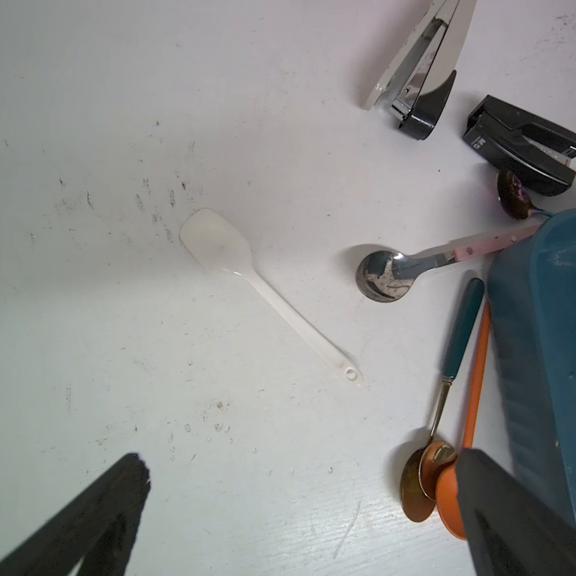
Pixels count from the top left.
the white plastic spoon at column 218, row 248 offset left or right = left by 2.8 in
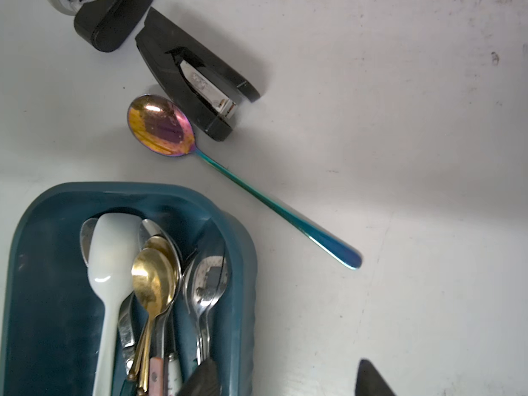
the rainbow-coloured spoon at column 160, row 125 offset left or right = left by 3.5 in
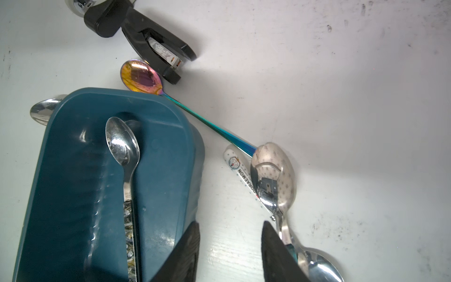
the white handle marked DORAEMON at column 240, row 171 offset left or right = right by 0.7 in
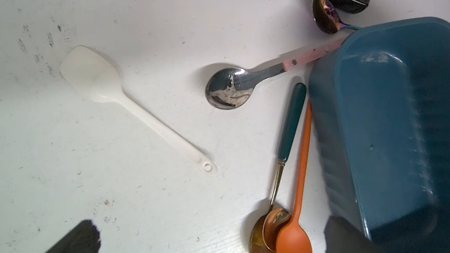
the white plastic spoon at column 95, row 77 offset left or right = left by 4.7 in
